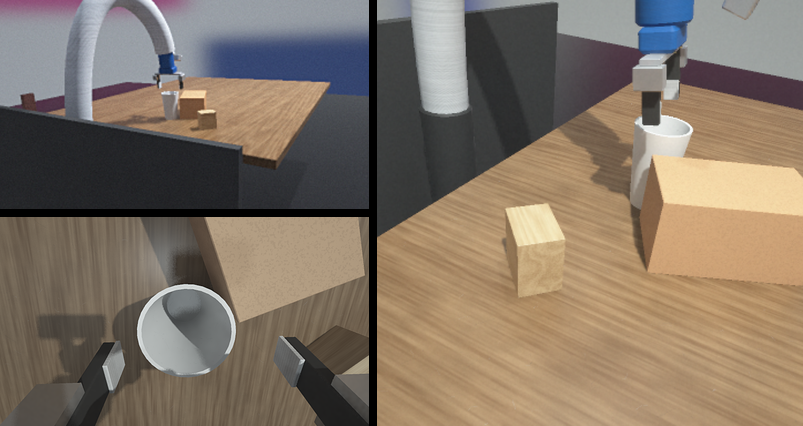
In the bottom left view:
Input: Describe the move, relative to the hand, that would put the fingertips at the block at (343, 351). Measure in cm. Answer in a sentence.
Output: Along the gripper's own axes, the block at (343, 351) is offset from the fingertips by 17.5 centimeters right, 6.1 centimeters down and 7.8 centimeters forward.
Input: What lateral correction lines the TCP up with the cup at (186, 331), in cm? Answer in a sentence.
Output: The left/right gap between the gripper fingers and the cup at (186, 331) measures 0.5 centimeters left.
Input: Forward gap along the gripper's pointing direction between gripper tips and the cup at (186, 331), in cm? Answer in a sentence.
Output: Moving straight along its axis, the tool tip reaches the level of the cup at (186, 331) after 9.0 centimeters.
